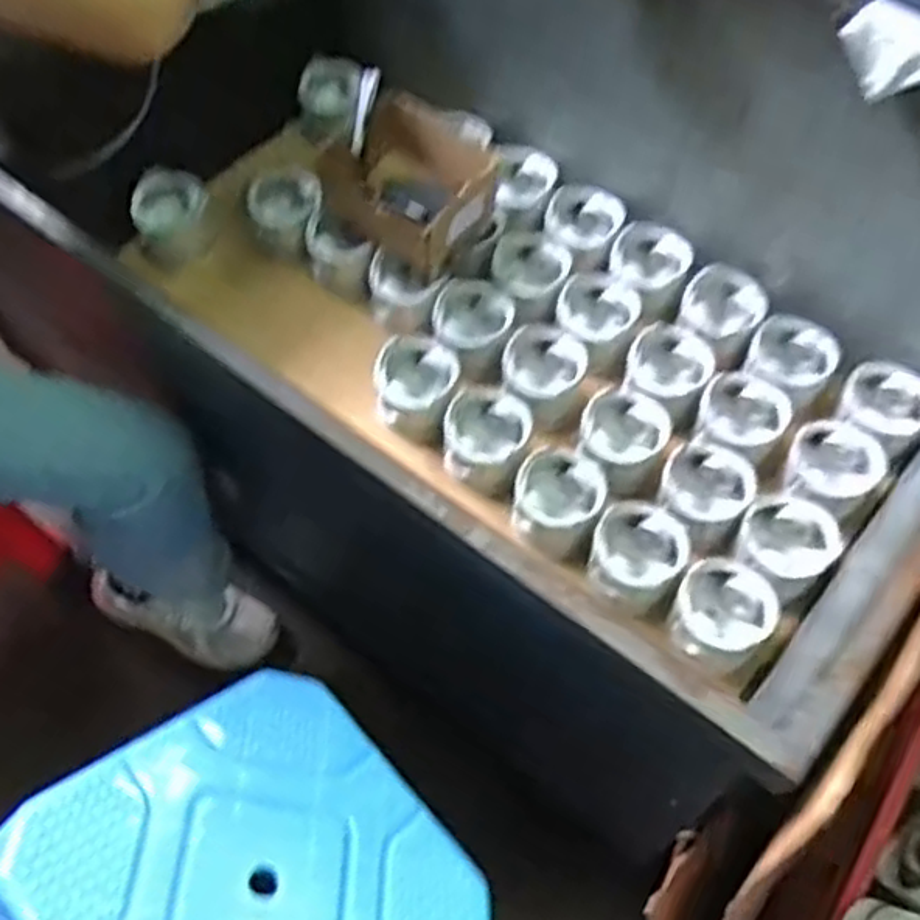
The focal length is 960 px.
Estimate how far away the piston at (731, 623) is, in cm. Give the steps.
Edges: (751, 568), (696, 661)
Actual size ≈ 12.2 cm
Size in pixels = √((751 - 696)² + (661 - 568)²) = 108 px
Depth = focal length · actual size / size in pixels = 960 · 12.2 / 108 = 108.4 cm
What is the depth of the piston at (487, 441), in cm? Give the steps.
Edges: (490, 387), (490, 497)
Actual size ≈ 13.9 cm
Size in pixels = 497 - 387 = 110 px
Depth = focal length · actual size / size in pixels = 960 · 13.9 / 110 = 121.3 cm
